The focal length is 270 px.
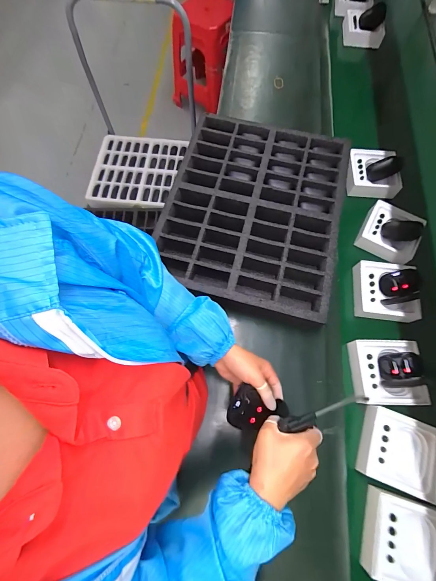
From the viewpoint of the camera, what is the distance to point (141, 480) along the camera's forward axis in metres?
0.236

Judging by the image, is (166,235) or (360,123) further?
(360,123)

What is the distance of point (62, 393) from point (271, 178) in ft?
2.310

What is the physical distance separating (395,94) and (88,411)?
166.8cm

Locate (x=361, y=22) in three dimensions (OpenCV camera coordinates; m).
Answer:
(0.552, -1.030, 1.048)

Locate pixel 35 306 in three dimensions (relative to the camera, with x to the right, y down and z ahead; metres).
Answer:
(-0.119, 0.010, 0.178)

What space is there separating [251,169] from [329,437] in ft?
2.248

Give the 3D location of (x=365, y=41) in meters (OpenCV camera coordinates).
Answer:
(0.587, -0.990, 1.082)

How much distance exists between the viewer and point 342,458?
0.574m

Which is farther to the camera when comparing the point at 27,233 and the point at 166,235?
the point at 166,235

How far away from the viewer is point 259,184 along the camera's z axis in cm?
71.6

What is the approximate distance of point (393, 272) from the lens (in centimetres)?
66.7

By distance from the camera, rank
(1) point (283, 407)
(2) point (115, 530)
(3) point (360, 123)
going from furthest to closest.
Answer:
(3) point (360, 123) → (1) point (283, 407) → (2) point (115, 530)

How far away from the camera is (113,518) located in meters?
0.210

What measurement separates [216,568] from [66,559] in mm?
186

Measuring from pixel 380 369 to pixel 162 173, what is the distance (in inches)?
54.23

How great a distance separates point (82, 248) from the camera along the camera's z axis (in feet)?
0.798

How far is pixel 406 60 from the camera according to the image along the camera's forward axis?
4.579 ft

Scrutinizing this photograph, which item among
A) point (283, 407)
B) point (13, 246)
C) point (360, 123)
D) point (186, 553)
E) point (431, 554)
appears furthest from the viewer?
point (360, 123)

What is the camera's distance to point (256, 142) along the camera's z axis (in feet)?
2.560

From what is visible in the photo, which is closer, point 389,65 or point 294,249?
point 294,249

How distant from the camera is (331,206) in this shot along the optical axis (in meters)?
0.694

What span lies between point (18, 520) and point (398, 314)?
0.723 meters
